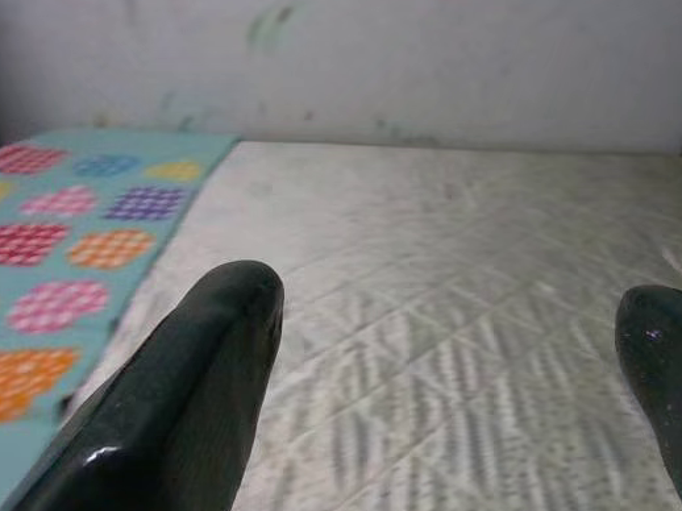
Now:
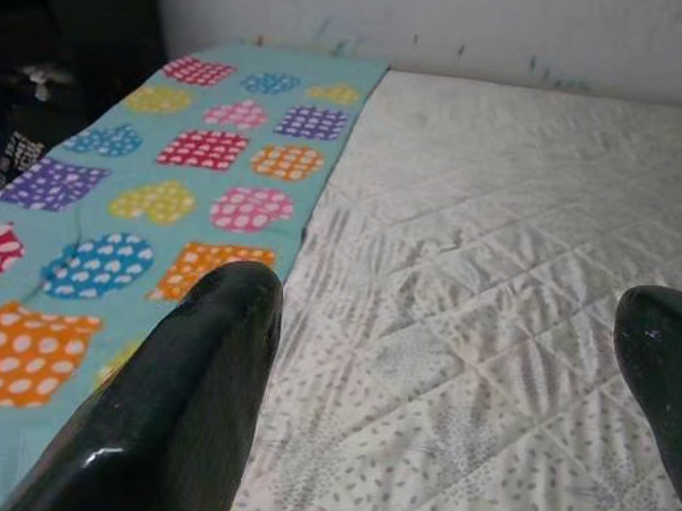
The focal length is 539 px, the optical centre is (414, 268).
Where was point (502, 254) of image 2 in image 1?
[328, 321]
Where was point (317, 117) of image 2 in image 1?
[153, 197]
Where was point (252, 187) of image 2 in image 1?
[63, 281]
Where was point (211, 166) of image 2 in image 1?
[19, 262]
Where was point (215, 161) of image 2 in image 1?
[25, 256]
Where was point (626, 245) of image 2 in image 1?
[456, 295]
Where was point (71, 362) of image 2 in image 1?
out of view
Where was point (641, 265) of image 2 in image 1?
[468, 313]
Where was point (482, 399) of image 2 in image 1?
[286, 483]
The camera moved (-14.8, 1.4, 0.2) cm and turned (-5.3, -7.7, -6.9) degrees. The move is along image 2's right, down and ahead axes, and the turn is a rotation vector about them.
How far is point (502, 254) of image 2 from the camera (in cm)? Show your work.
Same point in image 1: (328, 321)
Lens distortion: small
Corrected for the turn = (328, 321) rotated by (5.3, 7.7, 6.9) degrees = (399, 264)
Shift in x = 399 - 502 = -103 px
Pixels from centre = 399 - 414 = -15 px
Depth = (focal length * move right - pixels from centre * move ahead) / shift = (539 * (-14.8) - (-15) * 0.2) / (-103) = (-7977.2 - (-3)) / (-103) = -7974.2 / (-103) = 77.4 cm
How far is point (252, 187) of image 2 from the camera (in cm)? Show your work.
Same point in image 1: (63, 281)
Lens distortion: small
Corrected for the turn = (63, 281) rotated by (5.3, 7.7, 6.9) degrees = (161, 197)
Shift in x = 161 - 252 = -91 px
Pixels from centre = 161 - 414 = -253 px
Depth = (focal length * move right - pixels from centre * move ahead) / shift = (539 * (-14.8) - (-253) * 0.2) / (-91) = (-7977.2 - (-50.6)) / (-91) = -7926.6 / (-91) = 87.1 cm
